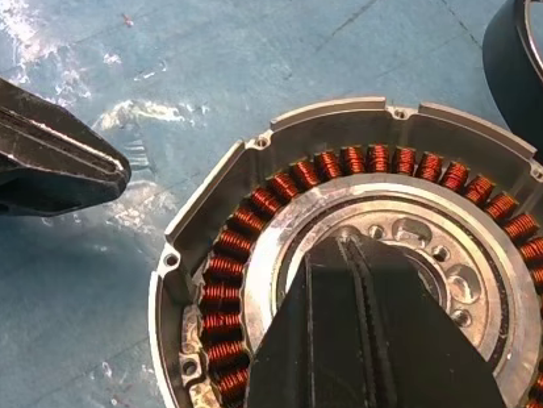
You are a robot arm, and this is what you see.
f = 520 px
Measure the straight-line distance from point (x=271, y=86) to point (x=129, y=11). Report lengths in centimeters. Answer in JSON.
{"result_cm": 6.4}
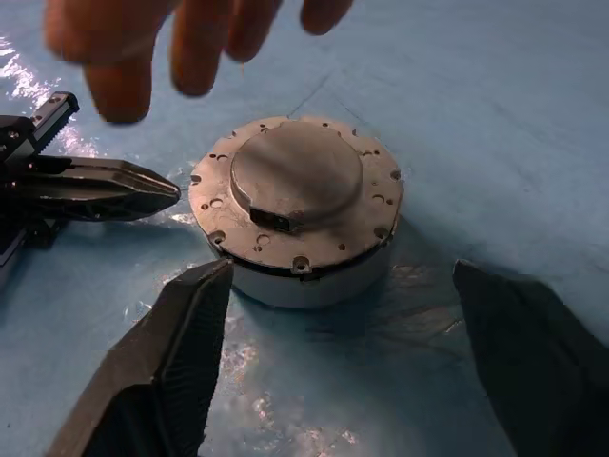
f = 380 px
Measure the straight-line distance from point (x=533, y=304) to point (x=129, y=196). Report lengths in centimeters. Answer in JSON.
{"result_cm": 17.4}
